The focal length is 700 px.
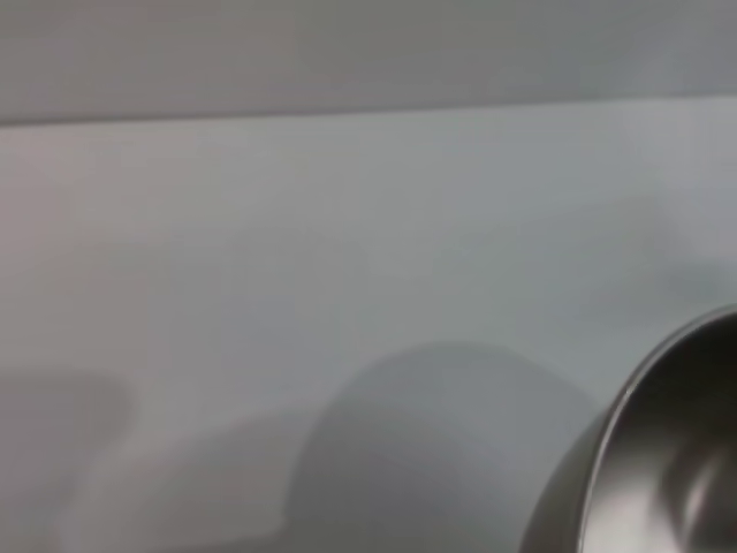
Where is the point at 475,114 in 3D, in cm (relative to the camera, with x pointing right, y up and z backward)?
(8.3, 12.0, -51.1)

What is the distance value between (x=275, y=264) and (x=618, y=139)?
12.18 inches

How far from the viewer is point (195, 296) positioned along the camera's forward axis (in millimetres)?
367

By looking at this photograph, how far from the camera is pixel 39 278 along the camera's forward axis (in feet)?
1.14

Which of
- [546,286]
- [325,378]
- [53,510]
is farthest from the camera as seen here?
[546,286]

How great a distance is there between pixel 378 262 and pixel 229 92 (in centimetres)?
13.3

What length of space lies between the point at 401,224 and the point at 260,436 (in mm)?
164

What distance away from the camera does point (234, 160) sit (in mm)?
421

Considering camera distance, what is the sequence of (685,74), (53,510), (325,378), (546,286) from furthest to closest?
1. (685,74)
2. (546,286)
3. (325,378)
4. (53,510)

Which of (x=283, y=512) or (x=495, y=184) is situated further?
(x=495, y=184)

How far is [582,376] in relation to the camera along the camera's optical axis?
41.6cm

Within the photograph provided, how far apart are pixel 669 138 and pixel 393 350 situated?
0.33m

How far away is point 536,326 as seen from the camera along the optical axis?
42.5 cm

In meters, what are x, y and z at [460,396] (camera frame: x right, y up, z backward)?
(0.054, -0.064, -0.383)

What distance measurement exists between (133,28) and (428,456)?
26.1 cm

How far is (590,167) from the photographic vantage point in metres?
0.52

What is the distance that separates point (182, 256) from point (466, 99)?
0.796 feet

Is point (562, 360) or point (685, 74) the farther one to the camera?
point (685, 74)

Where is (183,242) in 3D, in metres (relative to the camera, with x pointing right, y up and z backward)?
(-0.096, 0.020, -0.381)

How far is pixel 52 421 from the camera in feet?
1.03

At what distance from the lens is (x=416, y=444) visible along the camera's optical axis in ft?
1.19

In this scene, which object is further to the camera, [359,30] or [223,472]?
[359,30]

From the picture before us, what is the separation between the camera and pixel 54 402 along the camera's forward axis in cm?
31.8
